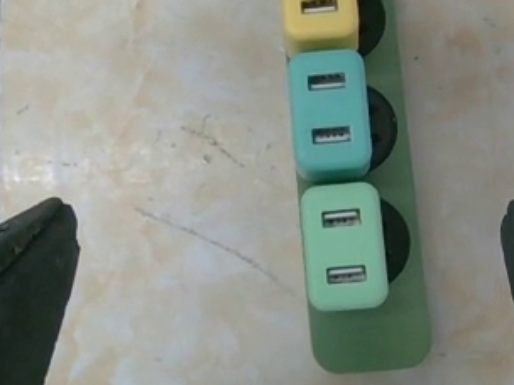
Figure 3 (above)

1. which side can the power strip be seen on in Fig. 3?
right
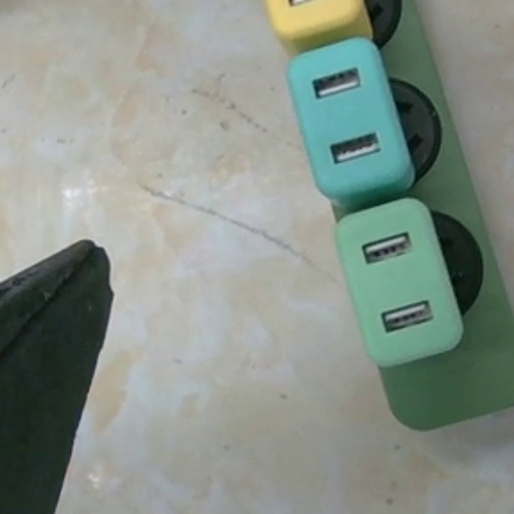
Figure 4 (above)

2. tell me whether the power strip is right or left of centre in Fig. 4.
right
